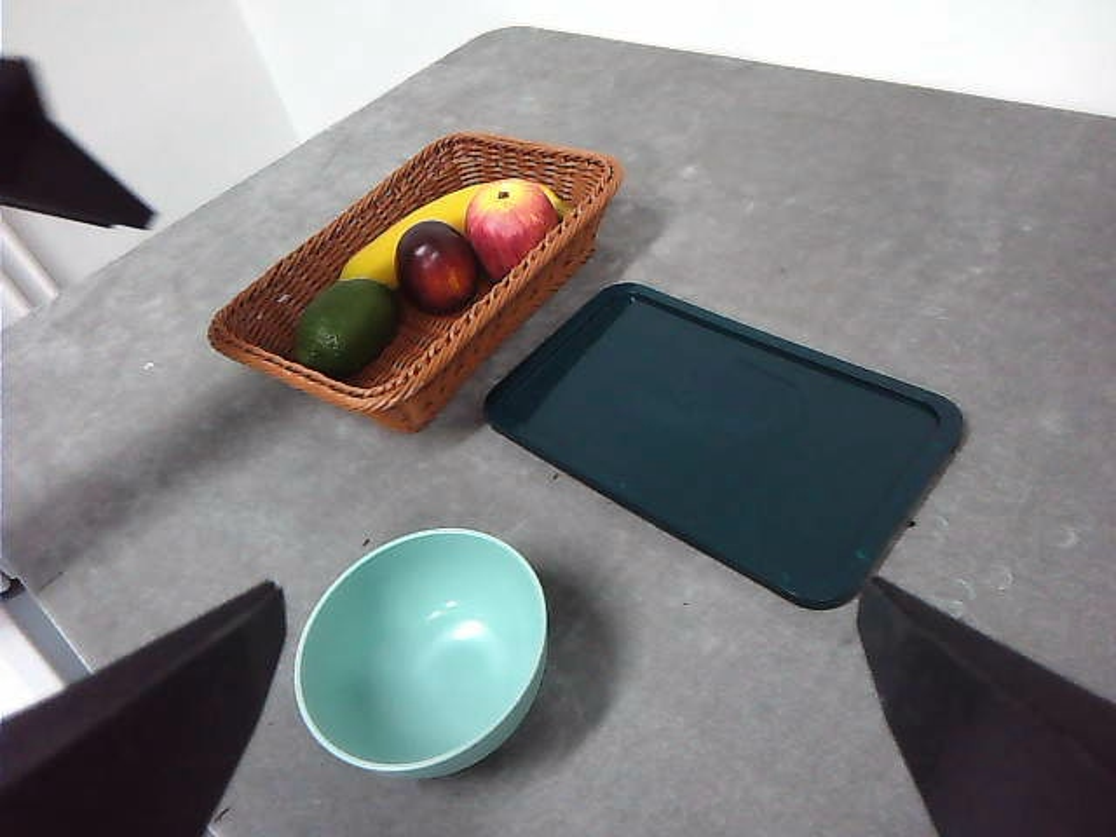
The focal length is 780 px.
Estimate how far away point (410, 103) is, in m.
0.894
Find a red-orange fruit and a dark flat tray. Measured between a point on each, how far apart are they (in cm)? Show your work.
Red-orange fruit: at (510, 225), depth ≈ 56.8 cm
Dark flat tray: at (724, 438), depth ≈ 47.9 cm
Gap in the image plane ≈ 20.5 cm
Depth gap = 56.8 − 47.9 = 8.9 cm
Total distance = √(gap in the image plane² + depth gap²) = √(20.5² + 8.9²) = 22.3 cm
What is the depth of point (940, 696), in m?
0.099
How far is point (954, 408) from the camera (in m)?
0.456
